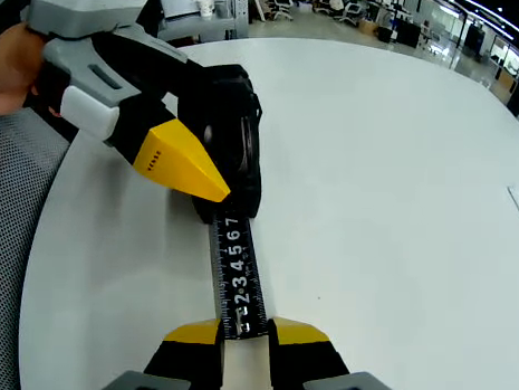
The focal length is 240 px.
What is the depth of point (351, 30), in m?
2.789
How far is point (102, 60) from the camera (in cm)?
9.7
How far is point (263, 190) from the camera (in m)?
0.178
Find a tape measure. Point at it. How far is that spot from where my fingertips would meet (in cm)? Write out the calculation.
Where the fingertips would meet: at (246, 317), depth: about 12.5 cm
Tape measure: at (237, 283), depth: about 12.4 cm
Ahead = object depth - fingertip depth = 12.4 - 12.5 = -0.1 cm
Right of the fingertips: about -0.5 cm
Down from the fingertips: about -2.2 cm
Distance = sqrt(ahead^2 + right^2 + down^2) = sqrt((-0.1)^2 + (-0.5)^2 + (-2.2)^2) = 2.3 cm
